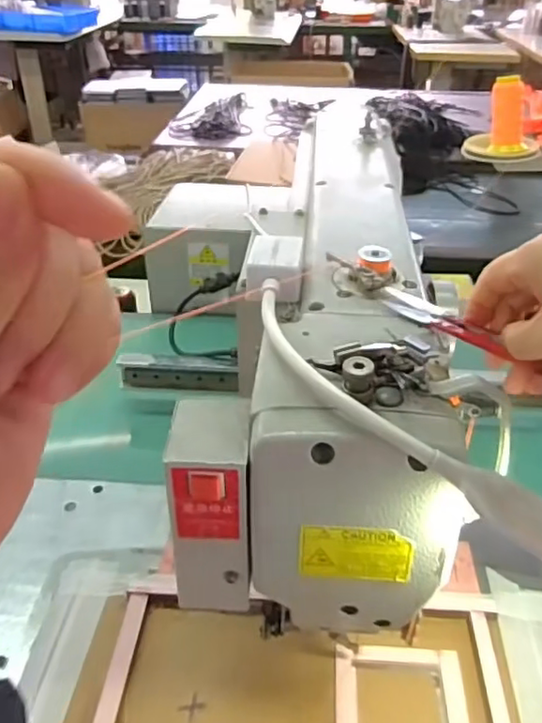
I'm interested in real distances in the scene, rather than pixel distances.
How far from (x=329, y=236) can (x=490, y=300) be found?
0.581 feet

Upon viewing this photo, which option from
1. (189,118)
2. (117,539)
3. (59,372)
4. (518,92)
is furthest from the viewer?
(189,118)

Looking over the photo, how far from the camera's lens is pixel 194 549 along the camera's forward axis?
355 mm

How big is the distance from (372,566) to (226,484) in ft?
0.302

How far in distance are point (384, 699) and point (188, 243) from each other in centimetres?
57.0

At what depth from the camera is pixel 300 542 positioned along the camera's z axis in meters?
0.336

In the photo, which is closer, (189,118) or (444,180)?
(444,180)

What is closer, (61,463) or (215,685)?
(215,685)

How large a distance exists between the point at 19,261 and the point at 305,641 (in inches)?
16.79

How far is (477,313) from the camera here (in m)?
0.379

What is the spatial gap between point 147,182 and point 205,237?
0.526 meters

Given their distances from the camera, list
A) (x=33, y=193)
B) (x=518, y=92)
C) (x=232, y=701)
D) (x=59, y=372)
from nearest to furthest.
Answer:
(x=33, y=193) < (x=59, y=372) < (x=232, y=701) < (x=518, y=92)

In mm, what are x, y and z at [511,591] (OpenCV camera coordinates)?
(202, 189, 520)

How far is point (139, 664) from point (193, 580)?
146mm

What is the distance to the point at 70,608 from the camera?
514mm

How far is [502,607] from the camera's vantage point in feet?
1.666

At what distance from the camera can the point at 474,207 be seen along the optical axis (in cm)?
136.2

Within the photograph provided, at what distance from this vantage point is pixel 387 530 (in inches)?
12.88

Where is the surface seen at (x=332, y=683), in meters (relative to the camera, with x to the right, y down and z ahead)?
(0.046, 0.231, 0.465)

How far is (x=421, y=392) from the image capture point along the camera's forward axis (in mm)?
331

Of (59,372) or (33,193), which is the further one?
(59,372)

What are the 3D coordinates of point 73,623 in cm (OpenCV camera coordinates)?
(-15.3, 20.2, 50.6)

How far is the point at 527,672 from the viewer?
0.467m
